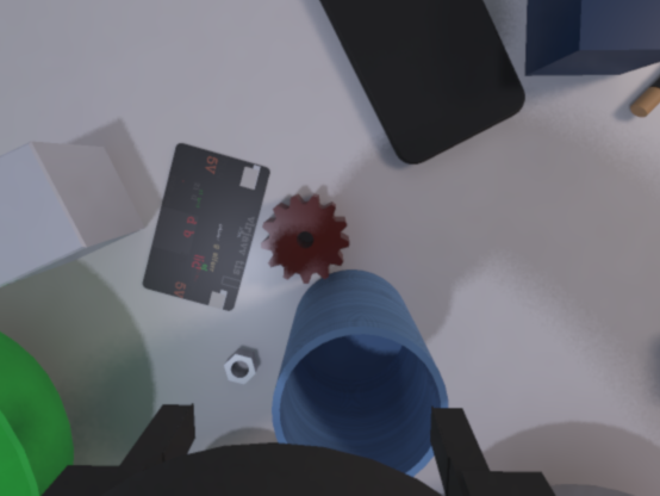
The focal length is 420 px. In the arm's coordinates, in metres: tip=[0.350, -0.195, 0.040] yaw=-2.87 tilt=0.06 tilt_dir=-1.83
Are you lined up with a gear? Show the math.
Gear: at (300, 249)
Going straight down, the gripper lands at: (323, 298)
Error right in the image ≈ -0.012 m
Error up in the image ≈ 0.031 m
Image right, in the arm's axes = (cos(yaw), sin(yaw)) = (cos(-2.87), sin(-2.87)) = (-0.963, -0.268)
Image up, in the arm's axes = (-sin(yaw), cos(yaw)) = (0.268, -0.963)
Move = error right * image right + error up * image up = -0.012 * (-0.963, -0.268) + 0.031 * (0.268, -0.963) = (0.020, -0.027) m
Goal = tip + move = (0.350, -0.195) + (0.020, -0.027) = (0.370, -0.222) m
Length of the move = sqrt(0.020^2 + (-0.027)^2) = 0.034 m
Lined up (within 0.02 m)? 0.034 >= 0.02, so no
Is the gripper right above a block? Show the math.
Block: at (43, 208)
Going straight down, the gripper lands at: (323, 298)
Error right in the image ≈ -0.117 m
Error up in the image ≈ 0.057 m
Image right, in the arm's axes = (cos(yaw), sin(yaw)) = (cos(-2.87), sin(-2.87)) = (-0.963, -0.268)
Image up, in the arm's axes = (-sin(yaw), cos(yaw)) = (0.268, -0.963)
Move = error right * image right + error up * image up = -0.117 * (-0.963, -0.268) + 0.057 * (0.268, -0.963) = (0.128, -0.024) m
Goal = tip + move = (0.350, -0.195) + (0.128, -0.024) = (0.478, -0.219) m
Length of the move = sqrt(0.128^2 + (-0.024)^2) = 0.130 m
Lined up (within 0.02 m)? 0.130 >= 0.02, so no
